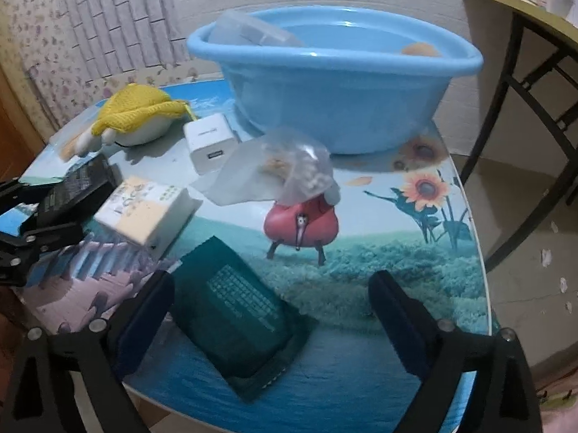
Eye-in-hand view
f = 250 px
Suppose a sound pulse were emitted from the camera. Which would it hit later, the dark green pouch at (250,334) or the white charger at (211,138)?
the white charger
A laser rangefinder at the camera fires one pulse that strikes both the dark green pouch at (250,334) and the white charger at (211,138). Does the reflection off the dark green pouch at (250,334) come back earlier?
yes
